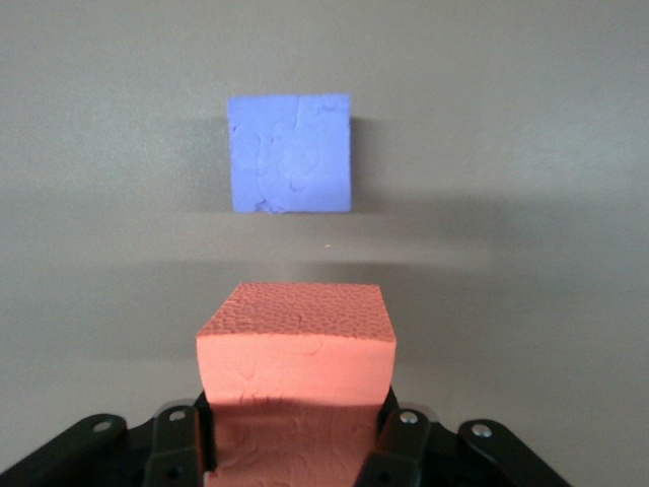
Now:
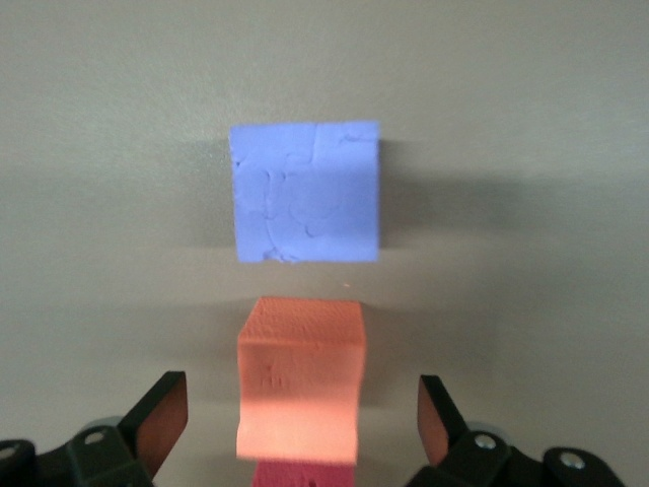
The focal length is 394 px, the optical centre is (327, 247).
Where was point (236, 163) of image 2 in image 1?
[233, 128]
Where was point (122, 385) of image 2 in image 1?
[127, 337]
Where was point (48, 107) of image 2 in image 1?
[67, 88]
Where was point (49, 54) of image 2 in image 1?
[69, 42]
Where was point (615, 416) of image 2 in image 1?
[562, 362]
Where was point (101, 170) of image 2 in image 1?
[113, 144]
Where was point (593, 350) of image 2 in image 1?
[542, 303]
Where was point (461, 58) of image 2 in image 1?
[424, 48]
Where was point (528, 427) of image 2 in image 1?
[489, 373]
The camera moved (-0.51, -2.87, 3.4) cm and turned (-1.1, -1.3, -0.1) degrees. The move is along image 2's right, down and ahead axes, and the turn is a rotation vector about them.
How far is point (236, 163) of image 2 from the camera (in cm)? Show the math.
Match in image 1: (233, 128)
Lens distortion: small
Corrected for the turn = (233, 128) rotated by (1.1, 1.3, 0.1) degrees = (242, 120)
Parallax in y = 120 - 163 = -43 px
Pixels from centre = 120 - 247 = -127 px
Depth = (focal length · move down - pixels from centre · move ahead) / parallax = (394 · (-2.87) - (-127) · 3.4) / (-43) = (-1130.78 - (-431.8)) / (-43) = -698.98 / (-43) = 16.3 cm
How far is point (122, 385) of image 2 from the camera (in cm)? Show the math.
Match in image 1: (127, 337)
Lens distortion: small
Corrected for the turn = (127, 337) rotated by (1.1, 1.3, 0.1) degrees = (139, 328)
Parallax in y = 328 - 385 = -57 px
Pixels from centre = 328 - 247 = 81 px
Depth = (focal length · move down - pixels from centre · move ahead) / parallax = (394 · (-2.87) - 81 · 3.4) / (-57) = (-1130.78 - 275.4) / (-57) = -1406.18 / (-57) = 24.7 cm
